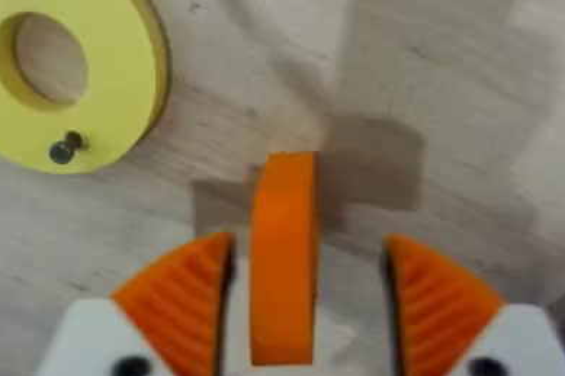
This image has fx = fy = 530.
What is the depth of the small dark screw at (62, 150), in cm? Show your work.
True span ~ 1.5 cm
Edges: (52, 160), (80, 135)
Span in pixels = sqrt((80 - 52)**2 + (160 - 135)**2) = 38 px
Distance from the camera = focal length * true span / span in pixels = 530 * 1.5 / 38 = 20.9 cm
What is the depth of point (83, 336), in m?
0.12
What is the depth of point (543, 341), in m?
0.12
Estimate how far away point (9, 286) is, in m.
0.27
